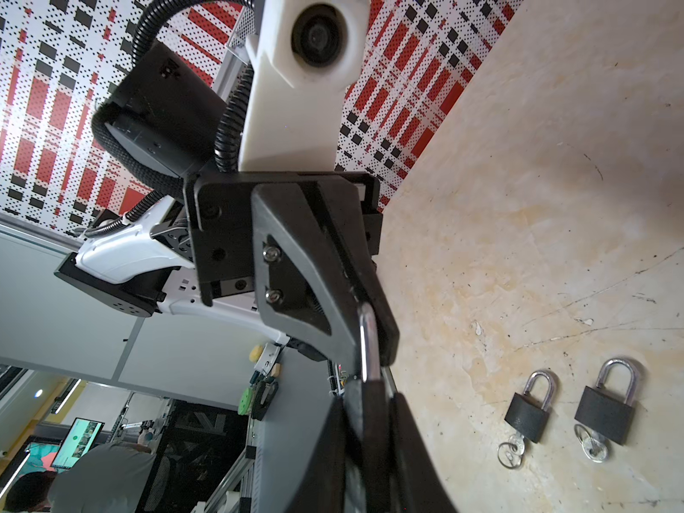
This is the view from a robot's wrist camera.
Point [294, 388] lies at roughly 29.0 inches from the camera.
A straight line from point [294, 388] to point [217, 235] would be 26.8 inches long.
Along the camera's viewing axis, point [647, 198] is 9.7 inches out.
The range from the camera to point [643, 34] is 12.1 inches.
